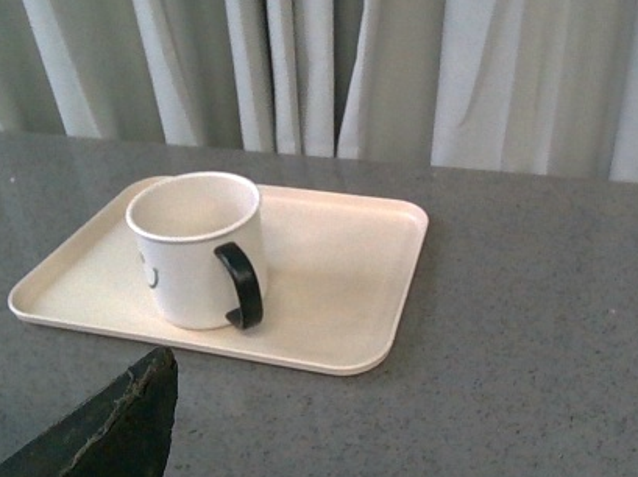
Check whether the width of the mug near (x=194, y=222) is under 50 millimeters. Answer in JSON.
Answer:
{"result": false}
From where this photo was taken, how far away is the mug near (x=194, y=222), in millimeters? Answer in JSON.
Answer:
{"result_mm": 500}
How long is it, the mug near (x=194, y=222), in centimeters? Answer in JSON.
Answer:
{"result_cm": 12.2}
